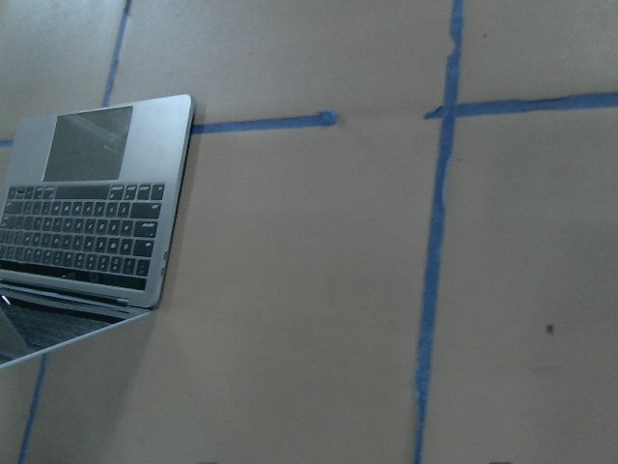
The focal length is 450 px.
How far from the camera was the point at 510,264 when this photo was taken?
0.927 feet

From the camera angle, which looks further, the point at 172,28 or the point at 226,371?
the point at 172,28

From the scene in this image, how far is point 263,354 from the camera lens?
351 millimetres

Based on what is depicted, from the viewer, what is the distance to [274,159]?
0.387m

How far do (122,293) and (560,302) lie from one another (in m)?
0.367

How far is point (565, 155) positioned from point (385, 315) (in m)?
0.155

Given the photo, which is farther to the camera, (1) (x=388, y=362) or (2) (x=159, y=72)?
(2) (x=159, y=72)

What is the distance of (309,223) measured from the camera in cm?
35.7

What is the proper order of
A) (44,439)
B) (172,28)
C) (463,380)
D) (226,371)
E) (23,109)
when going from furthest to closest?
(23,109) > (172,28) > (44,439) > (226,371) > (463,380)

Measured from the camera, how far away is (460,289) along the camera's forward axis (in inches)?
11.54

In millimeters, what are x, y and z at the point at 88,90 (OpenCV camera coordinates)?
(-271, -171, 545)

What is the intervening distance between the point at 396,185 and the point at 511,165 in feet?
0.256

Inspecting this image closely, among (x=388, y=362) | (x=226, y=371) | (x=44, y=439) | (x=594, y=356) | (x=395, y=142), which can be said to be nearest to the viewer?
(x=594, y=356)

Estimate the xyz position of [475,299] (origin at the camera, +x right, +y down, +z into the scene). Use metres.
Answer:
(0.107, 0.044, 0.288)

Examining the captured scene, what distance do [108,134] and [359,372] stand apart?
37.6cm

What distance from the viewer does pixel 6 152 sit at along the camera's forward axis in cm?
60.4

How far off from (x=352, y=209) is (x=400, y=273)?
62 mm

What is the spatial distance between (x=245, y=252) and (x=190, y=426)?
5.89 inches

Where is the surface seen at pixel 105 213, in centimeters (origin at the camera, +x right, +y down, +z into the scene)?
(-21.3, -1.8, 46.5)

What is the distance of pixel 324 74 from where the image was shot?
1.257ft

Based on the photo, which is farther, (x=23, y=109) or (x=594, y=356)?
(x=23, y=109)

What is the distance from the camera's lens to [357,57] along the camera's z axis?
37.1 centimetres

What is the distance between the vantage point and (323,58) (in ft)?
1.272
